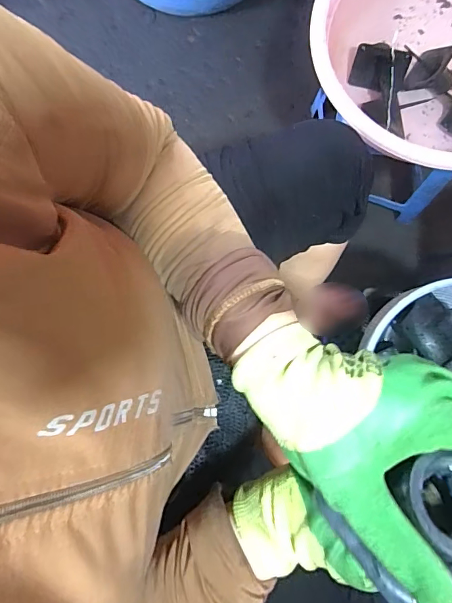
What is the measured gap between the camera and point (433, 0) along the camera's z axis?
0.69m

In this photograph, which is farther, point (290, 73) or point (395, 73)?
point (290, 73)

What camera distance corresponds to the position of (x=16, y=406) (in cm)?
17.0

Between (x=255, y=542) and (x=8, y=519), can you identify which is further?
(x=255, y=542)

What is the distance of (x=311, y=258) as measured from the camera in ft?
1.92

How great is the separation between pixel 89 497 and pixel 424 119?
0.75 metres

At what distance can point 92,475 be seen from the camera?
0.21 meters

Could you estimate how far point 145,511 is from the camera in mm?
246

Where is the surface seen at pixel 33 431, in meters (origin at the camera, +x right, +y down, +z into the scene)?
(-0.074, 0.048, 0.182)

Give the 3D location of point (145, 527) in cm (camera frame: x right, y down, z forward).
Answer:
(-4.1, 11.4, 24.8)

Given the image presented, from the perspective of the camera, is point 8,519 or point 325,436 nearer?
point 8,519

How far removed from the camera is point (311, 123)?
51.0cm

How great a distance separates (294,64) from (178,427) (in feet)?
3.86

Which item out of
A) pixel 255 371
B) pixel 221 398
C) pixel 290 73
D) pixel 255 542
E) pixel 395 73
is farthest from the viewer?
pixel 290 73

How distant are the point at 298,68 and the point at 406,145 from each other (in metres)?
0.74

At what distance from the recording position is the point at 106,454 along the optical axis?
218mm

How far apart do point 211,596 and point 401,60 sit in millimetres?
755

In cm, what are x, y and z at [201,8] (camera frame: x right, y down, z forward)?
(-7.2, -85.5, 112.0)

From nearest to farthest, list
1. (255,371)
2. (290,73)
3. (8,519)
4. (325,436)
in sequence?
(8,519) → (325,436) → (255,371) → (290,73)

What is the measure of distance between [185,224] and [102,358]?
0.12 meters

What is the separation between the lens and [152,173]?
299 millimetres

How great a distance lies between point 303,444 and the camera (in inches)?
9.27

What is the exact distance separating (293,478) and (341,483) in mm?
75
